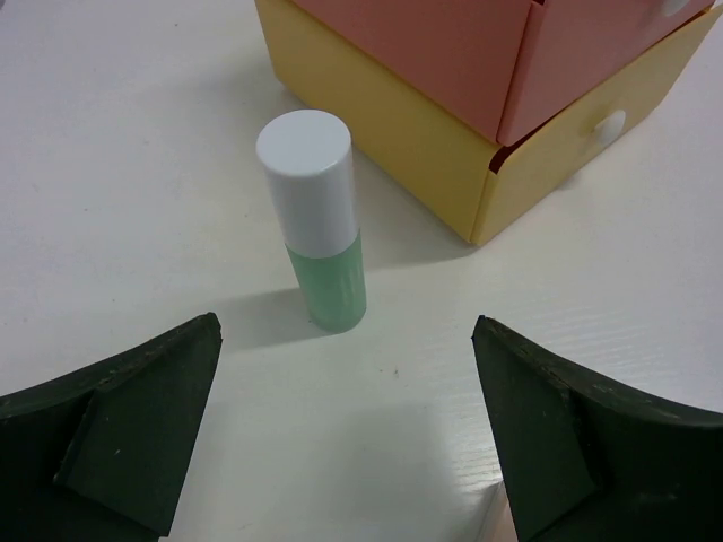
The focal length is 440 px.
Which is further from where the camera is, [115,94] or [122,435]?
[115,94]

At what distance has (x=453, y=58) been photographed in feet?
0.560

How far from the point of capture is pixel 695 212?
0.258 metres

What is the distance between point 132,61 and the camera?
364mm

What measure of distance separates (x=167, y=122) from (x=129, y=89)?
5.8cm

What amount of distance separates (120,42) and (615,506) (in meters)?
0.463

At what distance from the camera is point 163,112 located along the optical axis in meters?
0.327

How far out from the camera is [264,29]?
11.58 inches

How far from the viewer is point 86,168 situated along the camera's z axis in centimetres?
30.1

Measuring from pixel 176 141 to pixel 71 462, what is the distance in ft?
0.910

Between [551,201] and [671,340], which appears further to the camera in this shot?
[551,201]

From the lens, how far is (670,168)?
27.6cm

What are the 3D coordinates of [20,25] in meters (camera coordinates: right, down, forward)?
(-0.314, -0.224, 0.401)

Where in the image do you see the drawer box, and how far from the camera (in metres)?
[429, 147], 0.222 metres

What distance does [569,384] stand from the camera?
3.42 inches

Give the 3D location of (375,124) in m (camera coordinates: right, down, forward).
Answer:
(0.006, -0.084, 0.253)

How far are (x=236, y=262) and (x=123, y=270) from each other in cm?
6.7

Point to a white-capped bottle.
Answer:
(322, 226)

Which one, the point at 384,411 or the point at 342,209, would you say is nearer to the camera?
the point at 342,209
